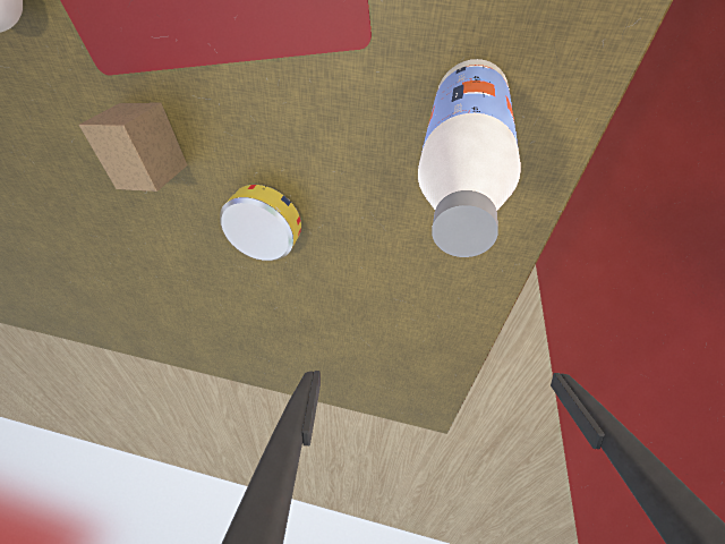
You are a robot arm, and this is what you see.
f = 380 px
<question>How far does the bottle @ column 469, row 158 sit from pixel column 80, row 324 (cm)? Return JSON.</question>
<answer>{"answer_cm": 82.2}</answer>
<question>Find the distance between the box @ column 135, row 145 and the camera. I need it in cm. Return JSON.</question>
<answer>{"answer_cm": 34.6}</answer>
<question>Farther one, the can @ column 261, row 222 or the bottle @ column 469, row 158? Return JSON.</question>
<answer>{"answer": "can"}</answer>
<question>What is the depth value of pixel column 666, row 449 (cm)? Return JSON.</question>
<answer>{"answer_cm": 46.0}</answer>
<question>Tell me how far it is between pixel column 173, row 79 and the can @ column 261, row 222. I need it in cm. Return JSON.</question>
<answer>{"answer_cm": 15.1}</answer>
<question>Looking at this photo, what's the depth of pixel column 80, row 324 (cm)? Return JSON.</question>
<answer>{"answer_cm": 73.4}</answer>
<question>Let me know the depth of pixel column 391, row 70. I need it in cm. Return JSON.</question>
<answer>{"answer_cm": 30.6}</answer>
